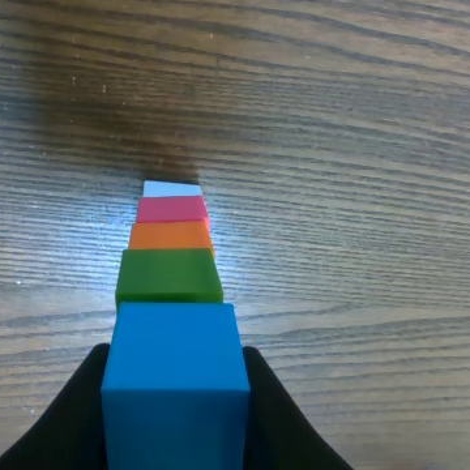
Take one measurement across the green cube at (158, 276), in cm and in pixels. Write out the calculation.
True size ≈ 2.5 cm
Edges: (119, 278), (217, 274)
Size in the image = √((217 - 119)² + (278 - 274)²) = 98 px
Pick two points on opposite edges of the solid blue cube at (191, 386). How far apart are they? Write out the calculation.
True size ≈ 2.7 cm
Edges: (102, 386), (248, 386)
Size in the image = 248 - 102 = 146 px
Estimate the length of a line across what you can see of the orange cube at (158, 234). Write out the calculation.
True size ≈ 2.5 cm
Edges: (131, 232), (209, 238)
Size in the image = √((209 - 131)² + (238 - 232)²) = 78 px
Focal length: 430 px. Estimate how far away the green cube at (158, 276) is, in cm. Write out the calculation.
Depth = focal length · true size / size in the image = 430 · 2.5 / 98 = 11.0 cm
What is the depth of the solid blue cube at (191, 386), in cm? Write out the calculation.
Depth = focal length · true size / size in the image = 430 · 2.7 / 146 = 8.0 cm
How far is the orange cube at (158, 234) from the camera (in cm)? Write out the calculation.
Depth = focal length · true size / size in the image = 430 · 2.5 / 78 = 13.8 cm
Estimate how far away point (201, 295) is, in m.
0.104
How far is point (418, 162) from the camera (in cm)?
19.7
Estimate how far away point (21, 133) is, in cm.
18.5
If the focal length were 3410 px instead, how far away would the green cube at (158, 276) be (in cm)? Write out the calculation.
Depth = focal length · true size / size in the image = 3410 · 2.5 / 98 = 87.0 cm
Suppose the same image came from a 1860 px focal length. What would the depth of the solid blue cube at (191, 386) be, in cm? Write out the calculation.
Depth = focal length · true size / size in the image = 1860 · 2.7 / 146 = 34.4 cm
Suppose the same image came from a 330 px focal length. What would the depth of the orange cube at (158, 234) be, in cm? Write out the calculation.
Depth = focal length · true size / size in the image = 330 · 2.5 / 78 = 10.6 cm
